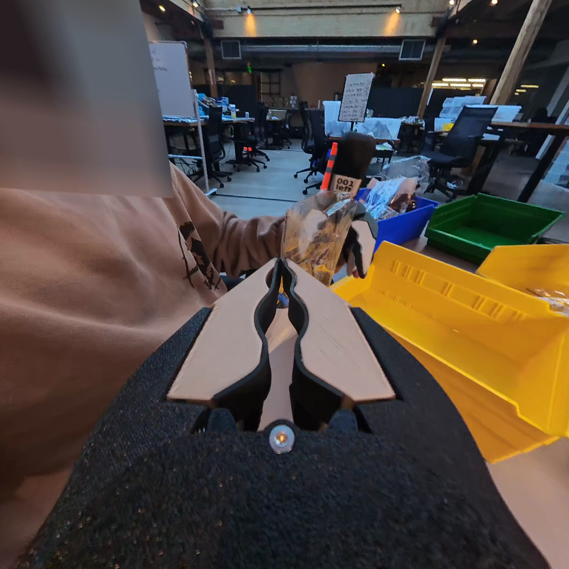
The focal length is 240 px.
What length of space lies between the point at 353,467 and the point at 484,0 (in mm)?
8297

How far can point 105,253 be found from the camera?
244 millimetres

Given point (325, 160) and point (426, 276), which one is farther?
point (325, 160)

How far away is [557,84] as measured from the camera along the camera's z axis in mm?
4666

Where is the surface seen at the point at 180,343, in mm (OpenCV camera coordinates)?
(-35, 20, 79)

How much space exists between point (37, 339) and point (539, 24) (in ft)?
21.361

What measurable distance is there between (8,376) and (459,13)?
27.139ft

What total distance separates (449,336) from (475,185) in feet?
14.602

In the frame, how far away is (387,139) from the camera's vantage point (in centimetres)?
250.5

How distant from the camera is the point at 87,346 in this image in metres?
0.214

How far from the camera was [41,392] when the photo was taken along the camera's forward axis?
19.4 cm

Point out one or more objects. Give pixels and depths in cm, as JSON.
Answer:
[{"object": "yellow bins", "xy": [462, 322], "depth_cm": 40.2}]

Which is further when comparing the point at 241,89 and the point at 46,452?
the point at 241,89

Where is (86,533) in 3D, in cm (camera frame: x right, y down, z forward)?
(-3.3, 4.1, 3.9)

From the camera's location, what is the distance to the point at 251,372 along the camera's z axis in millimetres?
70

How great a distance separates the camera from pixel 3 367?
0.575 ft

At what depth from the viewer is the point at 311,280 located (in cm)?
11.3

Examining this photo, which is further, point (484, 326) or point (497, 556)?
point (484, 326)
